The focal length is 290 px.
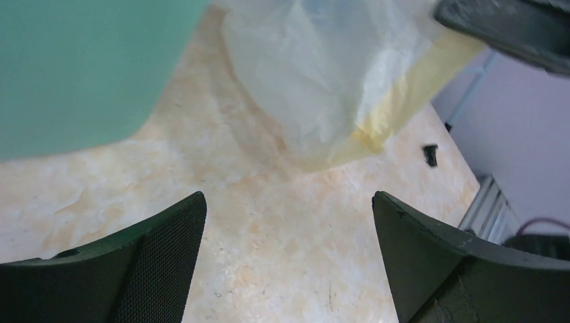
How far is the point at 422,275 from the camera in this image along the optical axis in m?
0.094

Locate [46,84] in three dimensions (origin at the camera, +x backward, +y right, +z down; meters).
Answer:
(-0.145, -0.123, -0.039)

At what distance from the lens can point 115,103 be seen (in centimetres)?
19.8

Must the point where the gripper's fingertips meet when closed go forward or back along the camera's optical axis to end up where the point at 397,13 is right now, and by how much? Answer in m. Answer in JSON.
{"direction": "forward", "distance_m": 0.024}

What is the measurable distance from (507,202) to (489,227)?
0.143 metres

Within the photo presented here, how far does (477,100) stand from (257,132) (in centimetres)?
52.2

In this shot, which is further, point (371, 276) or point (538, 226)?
point (538, 226)

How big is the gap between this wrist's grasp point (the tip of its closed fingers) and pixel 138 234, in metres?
0.076

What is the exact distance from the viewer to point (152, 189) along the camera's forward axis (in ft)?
0.864

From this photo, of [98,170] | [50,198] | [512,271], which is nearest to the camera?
[512,271]

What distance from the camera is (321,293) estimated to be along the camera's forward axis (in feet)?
1.057

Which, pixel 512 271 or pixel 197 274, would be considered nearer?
pixel 512 271

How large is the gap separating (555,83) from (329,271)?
549 mm

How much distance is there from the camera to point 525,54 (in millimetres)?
154

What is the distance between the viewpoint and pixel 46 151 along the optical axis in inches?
8.74

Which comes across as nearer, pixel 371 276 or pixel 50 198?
pixel 50 198

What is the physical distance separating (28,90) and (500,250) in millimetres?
206

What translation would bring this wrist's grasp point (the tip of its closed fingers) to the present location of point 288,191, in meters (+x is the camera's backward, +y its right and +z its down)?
(-0.196, -0.002, 0.016)

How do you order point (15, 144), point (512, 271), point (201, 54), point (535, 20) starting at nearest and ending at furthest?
point (512, 271), point (535, 20), point (15, 144), point (201, 54)

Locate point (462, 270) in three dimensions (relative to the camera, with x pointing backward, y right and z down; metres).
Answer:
(-0.072, 0.043, 0.027)

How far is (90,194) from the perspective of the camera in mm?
235

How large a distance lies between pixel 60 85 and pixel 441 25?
0.212 metres

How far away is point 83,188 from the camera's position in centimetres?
23.4

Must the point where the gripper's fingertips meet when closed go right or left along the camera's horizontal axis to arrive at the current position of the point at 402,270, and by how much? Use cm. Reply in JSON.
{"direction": "right", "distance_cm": 4.3}

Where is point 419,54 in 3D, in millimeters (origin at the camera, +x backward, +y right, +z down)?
(-180, 81, -67)

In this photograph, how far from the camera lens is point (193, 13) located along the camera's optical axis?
0.560 feet

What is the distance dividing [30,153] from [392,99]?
0.265 meters
